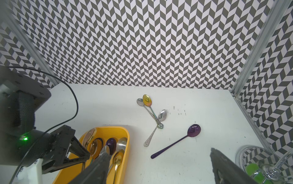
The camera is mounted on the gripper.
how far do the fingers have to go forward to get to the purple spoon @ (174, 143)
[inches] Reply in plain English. 7.9 inches or so.
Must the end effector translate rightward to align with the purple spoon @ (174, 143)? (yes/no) yes
